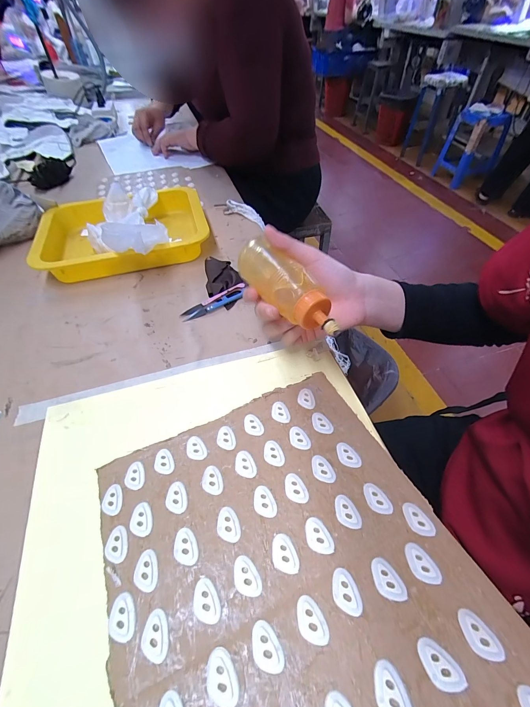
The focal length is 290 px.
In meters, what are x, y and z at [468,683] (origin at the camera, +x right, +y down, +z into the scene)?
(0.115, 0.187, 0.153)

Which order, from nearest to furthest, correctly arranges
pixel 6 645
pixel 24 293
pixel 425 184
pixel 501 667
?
1. pixel 501 667
2. pixel 6 645
3. pixel 24 293
4. pixel 425 184

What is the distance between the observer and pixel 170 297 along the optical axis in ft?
1.35

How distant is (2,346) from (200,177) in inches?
23.93

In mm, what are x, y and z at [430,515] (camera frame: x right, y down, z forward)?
(130, 129, 221)

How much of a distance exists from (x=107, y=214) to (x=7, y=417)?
0.35 metres

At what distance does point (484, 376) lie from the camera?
111.0cm

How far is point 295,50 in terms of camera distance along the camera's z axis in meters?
0.71

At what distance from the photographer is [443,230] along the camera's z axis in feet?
6.08

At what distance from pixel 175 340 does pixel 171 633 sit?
272 millimetres

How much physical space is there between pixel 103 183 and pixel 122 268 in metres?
0.45

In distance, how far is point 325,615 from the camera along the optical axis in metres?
0.18

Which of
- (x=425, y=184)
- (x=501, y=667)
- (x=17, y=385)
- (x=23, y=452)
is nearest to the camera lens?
(x=501, y=667)

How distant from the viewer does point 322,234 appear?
3.515 feet

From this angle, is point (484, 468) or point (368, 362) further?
point (368, 362)

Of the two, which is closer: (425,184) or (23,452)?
(23,452)

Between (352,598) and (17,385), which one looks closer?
(352,598)

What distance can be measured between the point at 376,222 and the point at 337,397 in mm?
1949

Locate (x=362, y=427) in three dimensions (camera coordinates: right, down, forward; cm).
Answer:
(9.4, 7.3, 27.8)

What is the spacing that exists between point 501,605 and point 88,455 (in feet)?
1.11

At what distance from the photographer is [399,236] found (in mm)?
1833

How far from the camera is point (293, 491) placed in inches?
9.30

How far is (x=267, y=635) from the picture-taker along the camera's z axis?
17.5 cm
